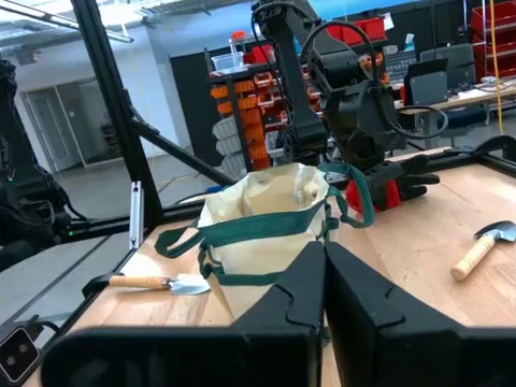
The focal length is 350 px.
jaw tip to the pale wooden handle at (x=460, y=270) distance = 329 millimetres
